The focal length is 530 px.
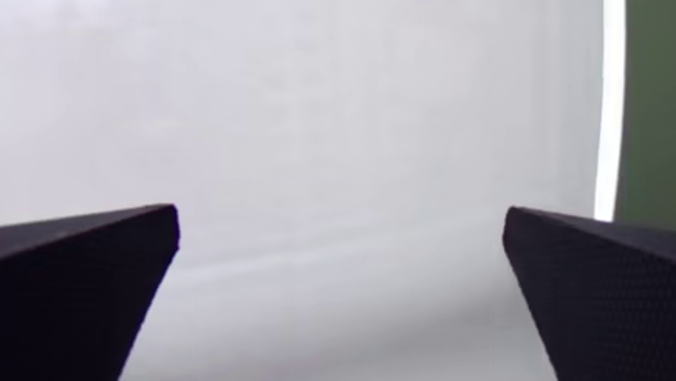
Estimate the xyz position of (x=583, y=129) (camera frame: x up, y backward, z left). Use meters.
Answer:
(0.069, -0.637, -0.319)

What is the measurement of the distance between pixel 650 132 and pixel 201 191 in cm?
55.5

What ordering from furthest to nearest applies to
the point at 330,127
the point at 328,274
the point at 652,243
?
the point at 328,274, the point at 330,127, the point at 652,243

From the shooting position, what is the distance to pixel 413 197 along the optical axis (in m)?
0.60

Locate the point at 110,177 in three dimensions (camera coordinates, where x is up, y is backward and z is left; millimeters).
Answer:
(6, -499, 226)

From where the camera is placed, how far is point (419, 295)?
2.144 ft

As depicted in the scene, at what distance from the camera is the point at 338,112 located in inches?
21.18

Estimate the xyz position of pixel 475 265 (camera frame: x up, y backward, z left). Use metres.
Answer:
(-0.100, -0.662, -0.174)

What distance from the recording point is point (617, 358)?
0.229 feet

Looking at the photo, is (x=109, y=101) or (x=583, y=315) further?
(x=109, y=101)

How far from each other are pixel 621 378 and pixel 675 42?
0.63 m

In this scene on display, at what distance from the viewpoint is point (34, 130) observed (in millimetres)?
462

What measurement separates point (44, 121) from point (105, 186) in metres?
0.09

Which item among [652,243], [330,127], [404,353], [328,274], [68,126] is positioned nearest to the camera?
[652,243]

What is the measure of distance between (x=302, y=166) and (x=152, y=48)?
0.19 meters

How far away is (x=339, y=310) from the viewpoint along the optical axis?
628mm

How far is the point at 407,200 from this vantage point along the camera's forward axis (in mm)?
599

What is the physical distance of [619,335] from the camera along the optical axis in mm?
69

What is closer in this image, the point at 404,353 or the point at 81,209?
the point at 81,209

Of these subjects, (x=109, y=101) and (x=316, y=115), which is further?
(x=316, y=115)

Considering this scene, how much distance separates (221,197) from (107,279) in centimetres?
46.4

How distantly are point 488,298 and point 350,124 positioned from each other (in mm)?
319

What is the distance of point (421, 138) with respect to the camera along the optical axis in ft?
1.89
